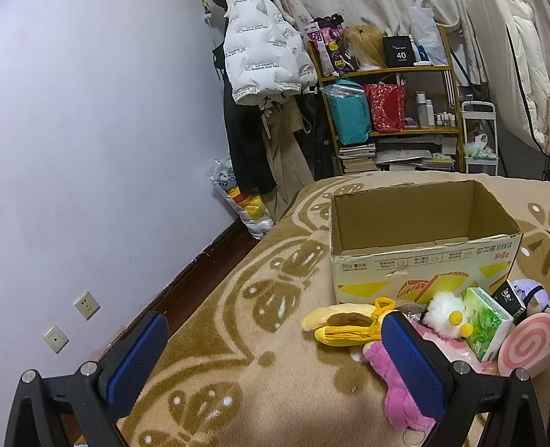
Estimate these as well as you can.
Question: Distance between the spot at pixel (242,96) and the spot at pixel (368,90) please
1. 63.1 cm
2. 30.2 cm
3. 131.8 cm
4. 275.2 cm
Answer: 1. 63.1 cm

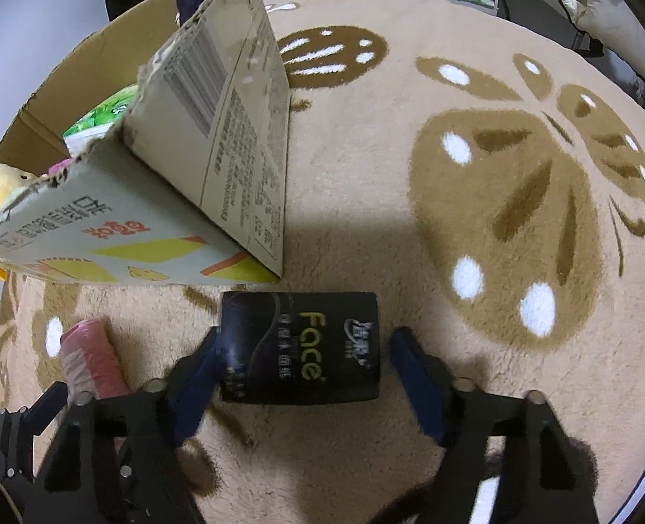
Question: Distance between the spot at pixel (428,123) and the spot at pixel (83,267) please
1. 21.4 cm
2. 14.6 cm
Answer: 1. 21.4 cm

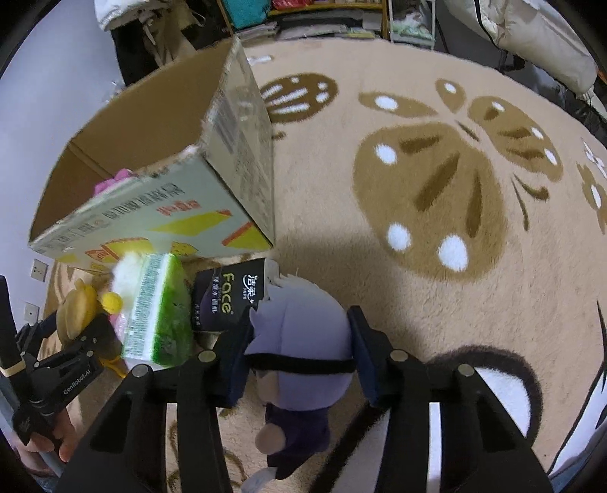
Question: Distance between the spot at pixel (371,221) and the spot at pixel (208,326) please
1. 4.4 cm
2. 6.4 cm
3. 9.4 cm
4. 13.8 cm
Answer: 4. 13.8 cm

